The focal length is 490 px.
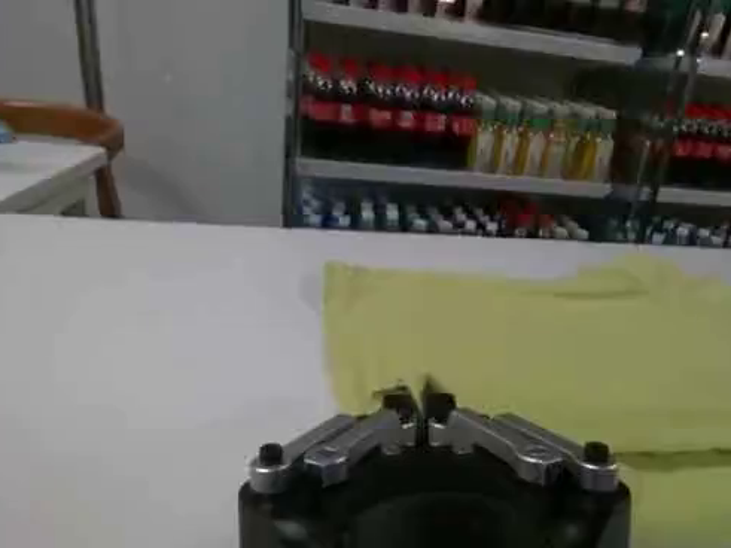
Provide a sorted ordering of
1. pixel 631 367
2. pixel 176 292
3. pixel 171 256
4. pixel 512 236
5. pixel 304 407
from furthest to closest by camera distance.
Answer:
1. pixel 512 236
2. pixel 171 256
3. pixel 176 292
4. pixel 631 367
5. pixel 304 407

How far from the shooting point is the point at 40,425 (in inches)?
10.10

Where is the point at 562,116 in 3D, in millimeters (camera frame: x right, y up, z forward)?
(534, 426, 1309)

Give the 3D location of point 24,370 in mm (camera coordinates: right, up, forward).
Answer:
(-201, -57, 297)

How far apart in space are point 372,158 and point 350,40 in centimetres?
44.1

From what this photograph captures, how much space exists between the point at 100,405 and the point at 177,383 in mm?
41

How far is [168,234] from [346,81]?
0.84 metres

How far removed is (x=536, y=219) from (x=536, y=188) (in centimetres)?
11.8

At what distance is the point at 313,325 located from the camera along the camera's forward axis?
0.37m

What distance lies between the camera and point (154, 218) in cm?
183.5

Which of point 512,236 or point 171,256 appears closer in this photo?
point 171,256

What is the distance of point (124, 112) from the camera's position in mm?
1688

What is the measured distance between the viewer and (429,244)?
0.56m

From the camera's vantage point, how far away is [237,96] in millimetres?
1695

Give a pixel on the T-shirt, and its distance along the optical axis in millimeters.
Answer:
[581,350], 371 millimeters

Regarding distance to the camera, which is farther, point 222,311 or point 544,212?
point 544,212

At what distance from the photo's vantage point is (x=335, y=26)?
1.45 meters

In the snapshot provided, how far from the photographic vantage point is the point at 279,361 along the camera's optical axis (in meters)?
0.33
